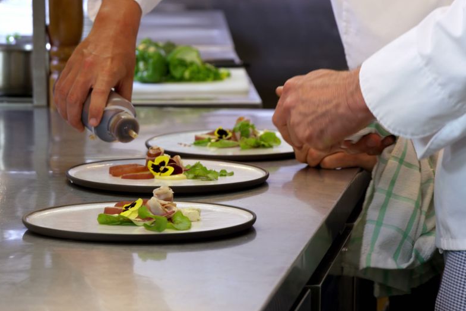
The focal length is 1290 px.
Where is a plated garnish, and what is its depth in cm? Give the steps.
Position in the image: (165, 168)
Edge pixels: (110, 167), (233, 172)
Span in the image = sqrt((233 - 110)**2 + (172 - 167)**2) = 123 px
Actual span ~ 17.4 cm
Distance from the camera = focal length * actual span / span in the image = 1290 * 17.4 / 123 = 182.5 cm
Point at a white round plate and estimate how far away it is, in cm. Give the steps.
Position in the image: (100, 232)
Edge pixels: (25, 225), (256, 219)
Span in the image = sqrt((256 - 25)**2 + (225 - 219)**2) = 231 px
Actual span ~ 27.6 cm
Distance from the camera = focal length * actual span / span in the image = 1290 * 27.6 / 231 = 154.1 cm
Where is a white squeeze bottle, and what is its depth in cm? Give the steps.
Position in the image: (114, 120)
Edge pixels: (83, 110), (138, 127)
Span in the image = sqrt((138 - 83)**2 + (127 - 110)**2) = 58 px
Actual span ~ 8.1 cm
Distance from the camera = focal length * actual span / span in the image = 1290 * 8.1 / 58 = 180.2 cm
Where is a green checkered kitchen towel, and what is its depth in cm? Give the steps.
Position in the image: (396, 225)
Edge pixels: (386, 295), (409, 140)
Span in the image = sqrt((409 - 386)**2 + (295 - 140)**2) = 157 px
Actual span ~ 22.6 cm
Distance from the camera = focal length * actual span / span in the image = 1290 * 22.6 / 157 = 185.7 cm
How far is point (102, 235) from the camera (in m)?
1.49
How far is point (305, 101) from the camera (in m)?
1.71
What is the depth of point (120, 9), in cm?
212.6
